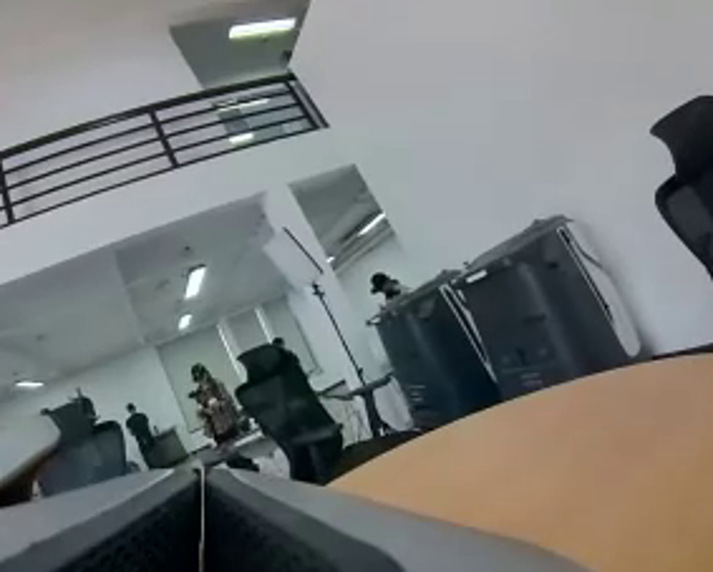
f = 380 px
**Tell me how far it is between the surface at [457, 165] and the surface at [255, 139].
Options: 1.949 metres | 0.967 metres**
1.949 metres

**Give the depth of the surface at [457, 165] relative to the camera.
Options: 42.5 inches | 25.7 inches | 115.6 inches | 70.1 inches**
115.6 inches

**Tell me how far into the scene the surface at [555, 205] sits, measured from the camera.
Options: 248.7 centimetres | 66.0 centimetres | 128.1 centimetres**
248.7 centimetres

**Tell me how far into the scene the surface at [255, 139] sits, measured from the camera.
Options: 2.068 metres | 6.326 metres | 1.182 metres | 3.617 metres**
3.617 metres

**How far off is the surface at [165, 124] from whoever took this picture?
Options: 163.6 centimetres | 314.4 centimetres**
314.4 centimetres

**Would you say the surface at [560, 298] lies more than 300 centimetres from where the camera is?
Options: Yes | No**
No

